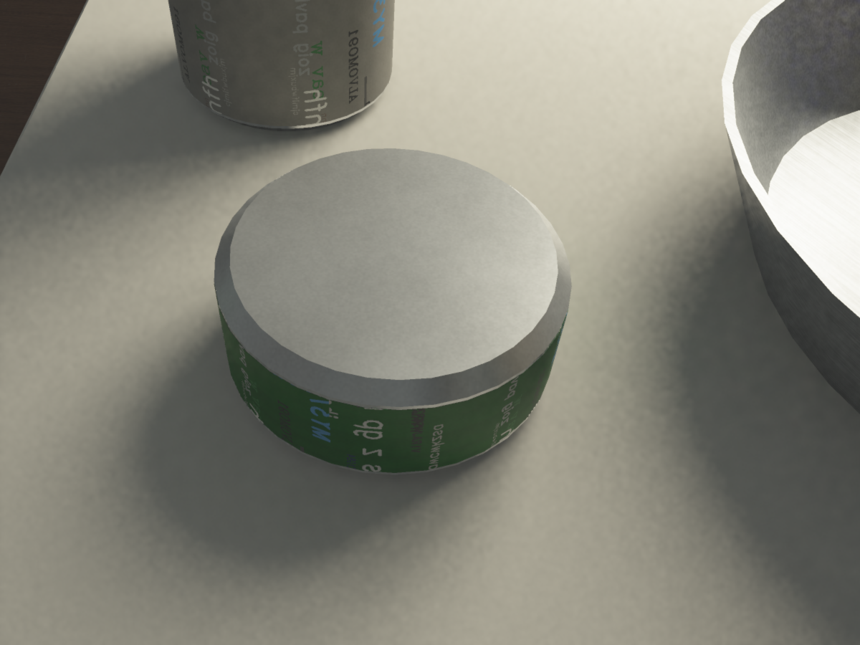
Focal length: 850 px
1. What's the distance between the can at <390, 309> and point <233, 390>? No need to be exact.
5cm
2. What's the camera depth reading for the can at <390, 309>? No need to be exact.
19cm
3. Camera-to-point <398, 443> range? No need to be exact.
19cm
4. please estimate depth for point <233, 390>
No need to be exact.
21cm
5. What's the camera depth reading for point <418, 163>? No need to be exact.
22cm
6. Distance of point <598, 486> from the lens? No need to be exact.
20cm
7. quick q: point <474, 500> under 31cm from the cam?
yes
